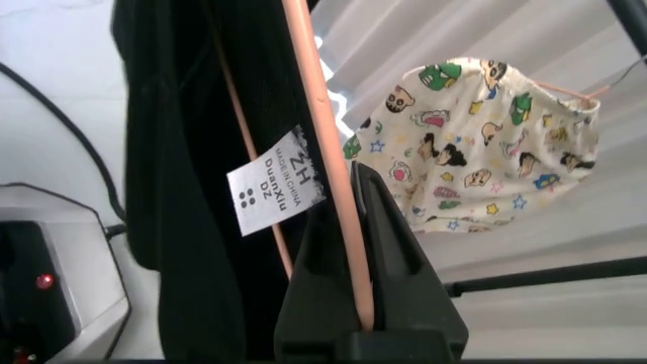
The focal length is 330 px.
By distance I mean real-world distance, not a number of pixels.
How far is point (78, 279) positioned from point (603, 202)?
1.364 metres

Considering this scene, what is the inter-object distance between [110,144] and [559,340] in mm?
1631

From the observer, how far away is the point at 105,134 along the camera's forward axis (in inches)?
41.27

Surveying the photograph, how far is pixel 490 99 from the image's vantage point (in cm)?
44.0

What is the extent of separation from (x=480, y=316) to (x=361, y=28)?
1.355 metres

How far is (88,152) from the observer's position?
1005 mm

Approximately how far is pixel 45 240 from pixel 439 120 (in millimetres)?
800

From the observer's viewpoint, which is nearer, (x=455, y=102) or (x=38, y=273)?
(x=455, y=102)

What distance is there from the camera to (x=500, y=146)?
50.3cm

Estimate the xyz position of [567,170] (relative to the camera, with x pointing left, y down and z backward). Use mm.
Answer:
(-434, -19, -562)

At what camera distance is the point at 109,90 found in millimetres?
1104

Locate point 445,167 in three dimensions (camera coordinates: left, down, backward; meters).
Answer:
(-0.216, -0.024, -0.558)

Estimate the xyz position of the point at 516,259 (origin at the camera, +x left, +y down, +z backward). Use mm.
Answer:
(-704, 279, -1153)

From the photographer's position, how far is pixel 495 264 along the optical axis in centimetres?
121.4

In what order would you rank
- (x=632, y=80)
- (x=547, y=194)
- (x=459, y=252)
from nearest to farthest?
1. (x=547, y=194)
2. (x=632, y=80)
3. (x=459, y=252)

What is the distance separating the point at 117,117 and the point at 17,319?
2.160 ft

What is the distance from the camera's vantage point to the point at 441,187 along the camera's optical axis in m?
0.613

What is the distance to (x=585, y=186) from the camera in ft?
3.095

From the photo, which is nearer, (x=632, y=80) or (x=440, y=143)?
(x=440, y=143)

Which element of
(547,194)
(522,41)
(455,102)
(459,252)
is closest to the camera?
(455,102)

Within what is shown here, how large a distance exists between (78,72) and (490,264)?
160.4 centimetres

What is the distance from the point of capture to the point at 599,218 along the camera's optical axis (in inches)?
37.09

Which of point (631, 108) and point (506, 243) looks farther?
point (506, 243)
